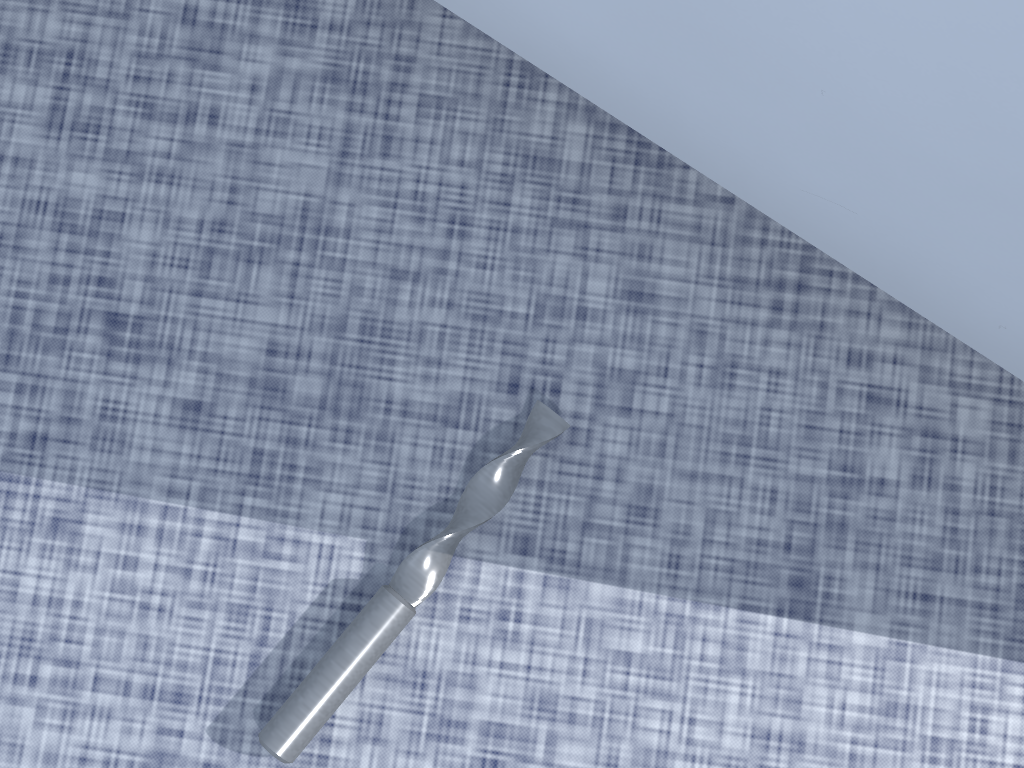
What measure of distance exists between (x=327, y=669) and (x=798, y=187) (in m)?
0.14

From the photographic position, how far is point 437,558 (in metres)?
0.29

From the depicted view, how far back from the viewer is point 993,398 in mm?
302

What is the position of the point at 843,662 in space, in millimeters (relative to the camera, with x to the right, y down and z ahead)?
(69, 58, 293)

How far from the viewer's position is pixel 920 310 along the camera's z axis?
30.3cm

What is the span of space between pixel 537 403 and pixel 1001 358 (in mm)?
99

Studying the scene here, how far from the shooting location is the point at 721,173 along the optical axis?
30.3 cm

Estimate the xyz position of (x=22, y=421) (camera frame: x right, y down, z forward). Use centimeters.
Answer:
(-10.4, 0.8, 30.0)

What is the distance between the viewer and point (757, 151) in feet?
0.92

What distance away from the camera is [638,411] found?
0.989 feet

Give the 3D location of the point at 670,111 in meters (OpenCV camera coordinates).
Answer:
(0.032, -0.056, 0.289)

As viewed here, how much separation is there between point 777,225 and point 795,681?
9.7cm

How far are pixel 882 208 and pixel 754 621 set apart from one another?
8.9 centimetres

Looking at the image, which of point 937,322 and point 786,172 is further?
point 937,322

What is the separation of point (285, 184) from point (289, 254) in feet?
0.05

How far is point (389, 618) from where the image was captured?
28.6 centimetres

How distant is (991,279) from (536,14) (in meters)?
0.10

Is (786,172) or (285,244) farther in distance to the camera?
(285,244)

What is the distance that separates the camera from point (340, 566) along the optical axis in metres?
0.30

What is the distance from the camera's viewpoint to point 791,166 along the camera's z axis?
27.6 centimetres
